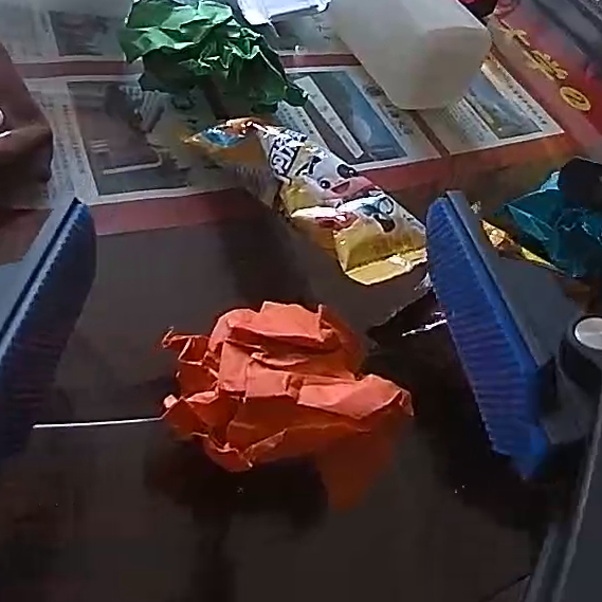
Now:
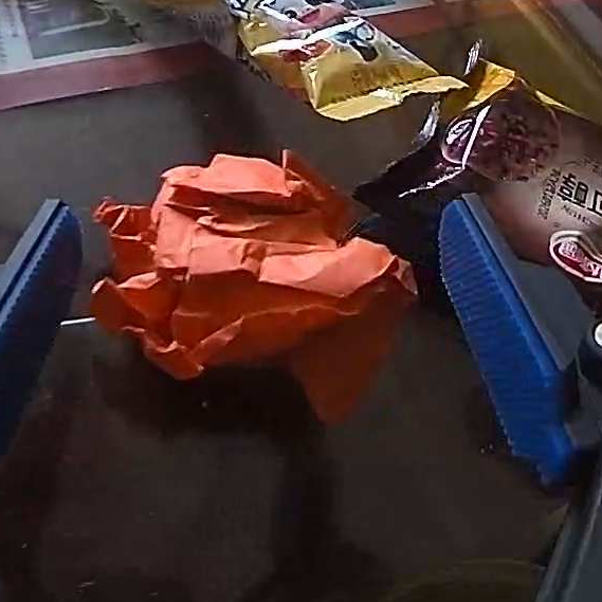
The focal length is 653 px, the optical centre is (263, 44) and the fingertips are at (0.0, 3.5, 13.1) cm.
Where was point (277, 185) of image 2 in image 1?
[313, 331]
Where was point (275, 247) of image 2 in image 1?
[310, 378]
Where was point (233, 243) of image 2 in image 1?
[278, 375]
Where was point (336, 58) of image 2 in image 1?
[363, 229]
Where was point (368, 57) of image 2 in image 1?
[387, 228]
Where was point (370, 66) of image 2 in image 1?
[389, 236]
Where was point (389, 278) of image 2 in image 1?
[394, 405]
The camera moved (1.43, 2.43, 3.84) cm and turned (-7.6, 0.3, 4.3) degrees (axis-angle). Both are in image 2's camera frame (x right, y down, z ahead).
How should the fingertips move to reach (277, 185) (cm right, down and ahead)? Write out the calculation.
Match in image 1: (313, 331)
Lens distortion: too large to triangulate
Depth ~ 12.9 cm
Right of the camera = (x - centre x) * depth / focal length = (277 - 263) * 12.9 / 653 = 0.3 cm
Down from the camera = (y - centre y) * depth / focal length = (185 - 44) * 12.9 / 653 = 2.8 cm
Offset = (right, down, depth) - fingertips = (0.3, 2.8, 12.9) - (0.0, 3.5, 13.1) = (0.3, -0.7, -0.2) cm
If I closed now, would that point be between the fingertips? yes
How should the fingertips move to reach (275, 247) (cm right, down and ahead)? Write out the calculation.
Match in image 1: (310, 378)
Lens distortion: too large to triangulate
Depth ~ 12.1 cm
Right of the camera = (x - centre x) * depth / focal length = (275 - 263) * 12.1 / 653 = 0.2 cm
Down from the camera = (y - centre y) * depth / focal length = (247 - 44) * 12.1 / 653 = 3.8 cm
Offset = (right, down, depth) - fingertips = (0.2, 3.8, 12.1) - (0.0, 3.5, 13.1) = (0.2, 0.3, -1.0) cm
If I closed now, would that point be between the fingertips? yes
